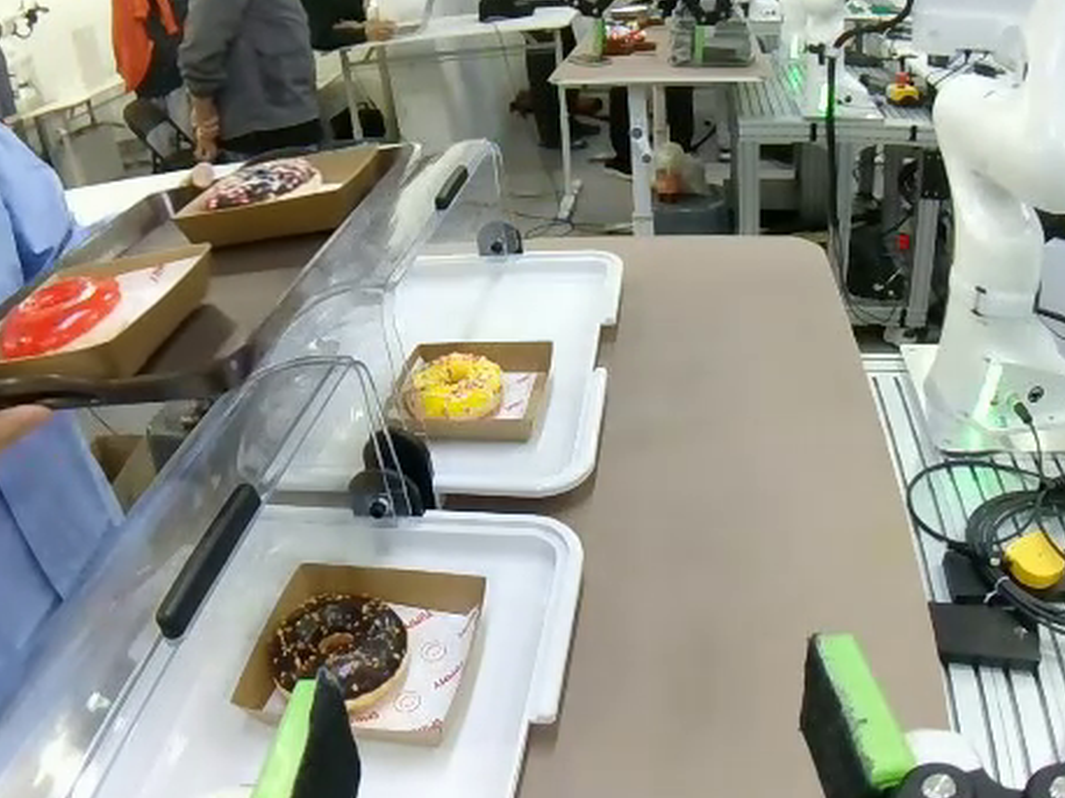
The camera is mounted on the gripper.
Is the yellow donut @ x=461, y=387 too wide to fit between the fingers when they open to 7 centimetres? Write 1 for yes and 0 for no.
1
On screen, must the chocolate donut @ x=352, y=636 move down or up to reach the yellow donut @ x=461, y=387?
up
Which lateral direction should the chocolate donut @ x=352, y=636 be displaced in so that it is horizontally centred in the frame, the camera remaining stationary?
right
